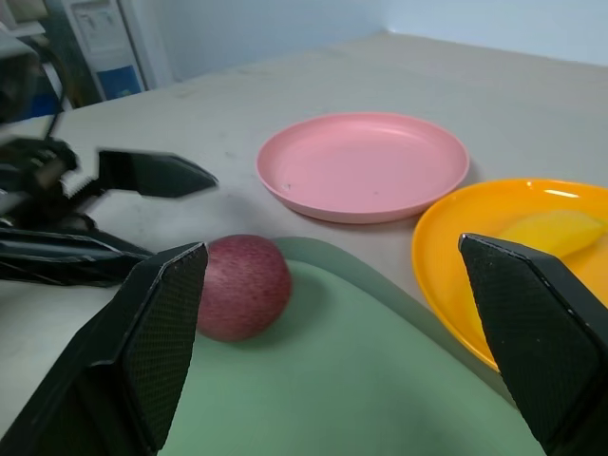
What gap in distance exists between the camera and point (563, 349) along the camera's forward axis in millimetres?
64

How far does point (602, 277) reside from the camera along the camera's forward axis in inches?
8.94

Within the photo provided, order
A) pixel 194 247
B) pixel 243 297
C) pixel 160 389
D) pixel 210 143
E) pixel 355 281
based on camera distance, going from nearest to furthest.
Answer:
pixel 160 389 → pixel 194 247 → pixel 243 297 → pixel 355 281 → pixel 210 143

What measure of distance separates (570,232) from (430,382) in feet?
0.474

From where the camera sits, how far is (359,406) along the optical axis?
0.180m

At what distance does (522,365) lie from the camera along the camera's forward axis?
0.075 m

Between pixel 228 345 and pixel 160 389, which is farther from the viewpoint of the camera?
pixel 228 345

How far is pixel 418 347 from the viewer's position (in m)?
0.203

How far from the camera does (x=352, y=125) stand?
42.9cm

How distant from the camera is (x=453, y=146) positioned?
1.157ft

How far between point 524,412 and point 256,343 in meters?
0.159

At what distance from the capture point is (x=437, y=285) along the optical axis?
9.09 inches

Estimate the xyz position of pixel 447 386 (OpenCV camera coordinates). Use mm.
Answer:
(73, 78, 183)

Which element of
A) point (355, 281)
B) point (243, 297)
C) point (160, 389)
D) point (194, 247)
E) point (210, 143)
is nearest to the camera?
point (160, 389)

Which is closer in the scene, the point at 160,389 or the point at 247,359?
the point at 160,389

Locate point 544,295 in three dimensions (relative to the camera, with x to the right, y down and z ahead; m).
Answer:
(0.046, 0.013, 0.069)

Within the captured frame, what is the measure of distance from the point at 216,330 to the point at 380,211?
0.479 ft

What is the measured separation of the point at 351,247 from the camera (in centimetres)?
27.4

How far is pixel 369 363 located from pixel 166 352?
149mm

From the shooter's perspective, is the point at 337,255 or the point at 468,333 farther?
the point at 337,255

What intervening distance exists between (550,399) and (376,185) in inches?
10.81

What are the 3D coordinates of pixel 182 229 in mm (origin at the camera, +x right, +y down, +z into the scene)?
(-97, 1, 313)
